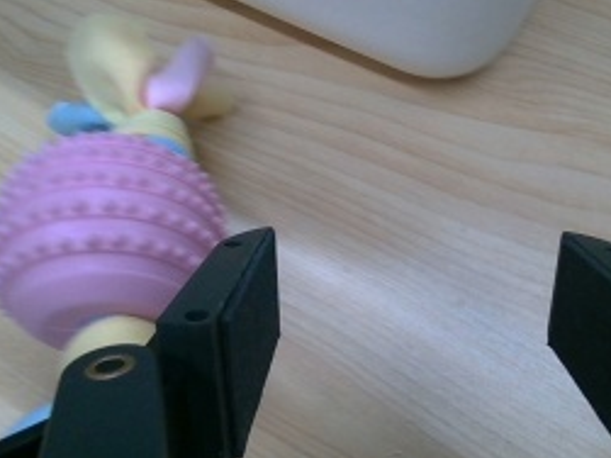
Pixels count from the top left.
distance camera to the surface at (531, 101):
20 cm
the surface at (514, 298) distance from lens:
16 cm
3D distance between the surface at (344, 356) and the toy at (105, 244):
7 cm
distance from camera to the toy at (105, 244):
12 cm
